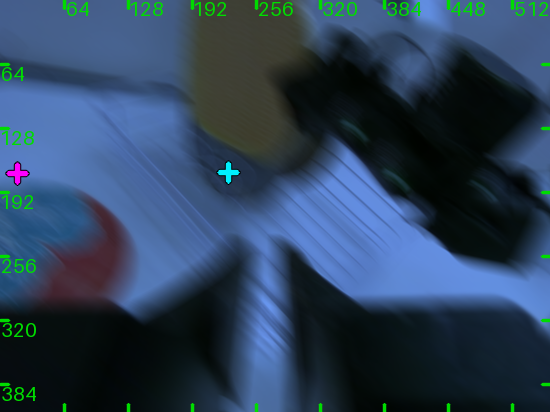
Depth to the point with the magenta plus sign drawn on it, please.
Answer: From the lens, the point with the magenta plus sign drawn on it is about 45 cm away.
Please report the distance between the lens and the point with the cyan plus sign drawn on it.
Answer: The photo places the point with the cyan plus sign drawn on it at a depth of 52 cm.
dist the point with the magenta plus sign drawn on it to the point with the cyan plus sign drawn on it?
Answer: A string stretched from the point with the magenta plus sign drawn on it to the point with the cyan plus sign drawn on it would measure 28 cm.
